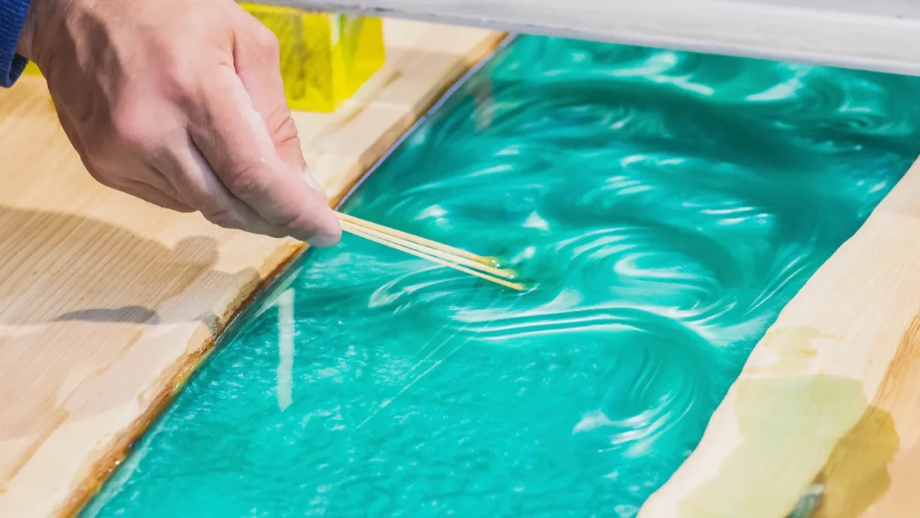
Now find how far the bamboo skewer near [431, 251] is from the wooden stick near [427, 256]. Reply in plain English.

About 0.7 cm, straight-line.

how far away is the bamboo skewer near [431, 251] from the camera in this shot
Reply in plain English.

It's 64.1 cm away.

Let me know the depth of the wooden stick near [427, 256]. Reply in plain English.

Estimated at 63.4 cm.

